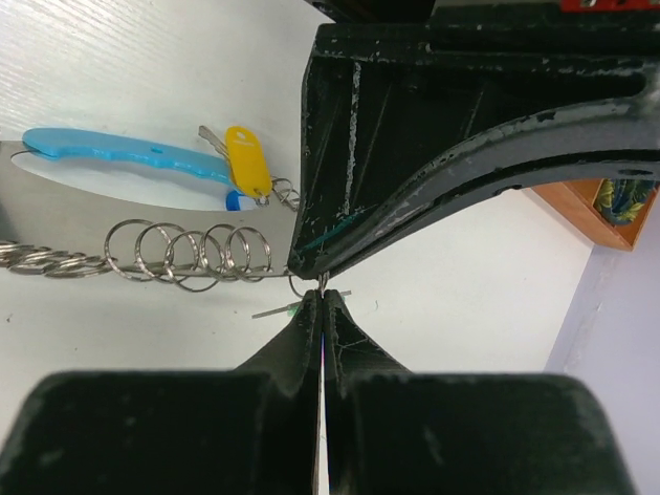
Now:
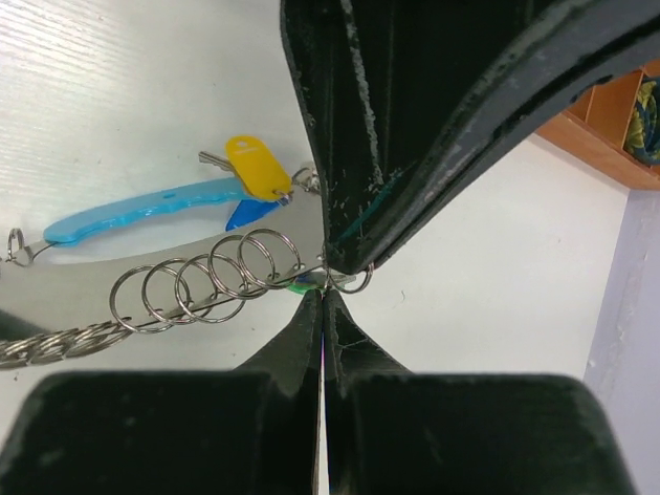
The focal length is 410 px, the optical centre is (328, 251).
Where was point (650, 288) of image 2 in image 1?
[598, 337]
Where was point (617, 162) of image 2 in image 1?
[586, 216]
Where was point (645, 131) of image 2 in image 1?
[614, 194]
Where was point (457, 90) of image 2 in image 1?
moved
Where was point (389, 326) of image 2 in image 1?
hidden
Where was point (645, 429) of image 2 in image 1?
hidden
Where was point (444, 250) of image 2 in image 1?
[420, 269]
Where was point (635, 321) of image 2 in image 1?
[580, 365]
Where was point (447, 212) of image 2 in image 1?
[429, 235]
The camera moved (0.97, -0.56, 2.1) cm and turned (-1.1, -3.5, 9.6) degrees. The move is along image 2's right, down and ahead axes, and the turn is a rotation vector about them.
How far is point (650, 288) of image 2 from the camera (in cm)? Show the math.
Match in image 1: (598, 337)
Lens distortion: small
Without the rotation = (598, 337) rotated by (1.1, 3.5, -9.6) degrees = (645, 282)
Disparity in y = 282 - 288 = -6 px, too small to triangulate
Estimated depth ~ 54.6 cm
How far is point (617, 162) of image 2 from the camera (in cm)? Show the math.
Match in image 1: (586, 216)
Lens distortion: small
Without the rotation = (586, 216) rotated by (1.1, 3.5, -9.6) degrees = (612, 160)
Disparity in x = 612 - 617 = -5 px, too small to triangulate
Estimated depth ~ 44.4 cm
